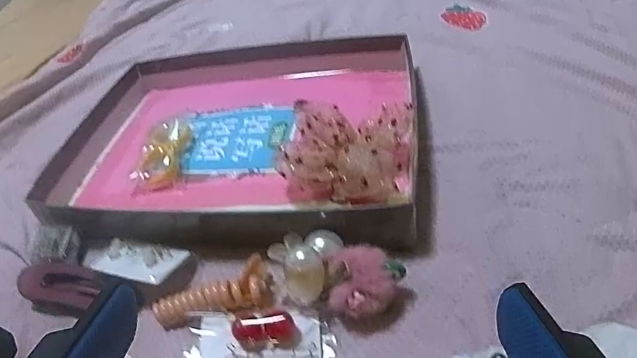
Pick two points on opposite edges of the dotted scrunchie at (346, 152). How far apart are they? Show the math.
Actual size ≈ 9.5 cm
Opposite edges: (281, 152), (413, 153)
Size in the image = √((413 − 281)² + (153 − 152)²) = 132 px
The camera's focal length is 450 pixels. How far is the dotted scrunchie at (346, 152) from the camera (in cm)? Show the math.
Distance = focal length × actual size / size in the image = 450 × 9.5 / 132 = 32.4 cm
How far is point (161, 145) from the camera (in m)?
0.373
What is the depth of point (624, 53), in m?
0.383
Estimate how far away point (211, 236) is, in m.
0.290
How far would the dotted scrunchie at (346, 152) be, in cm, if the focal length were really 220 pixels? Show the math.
Distance = focal length × actual size / size in the image = 220 × 9.5 / 132 = 15.8 cm
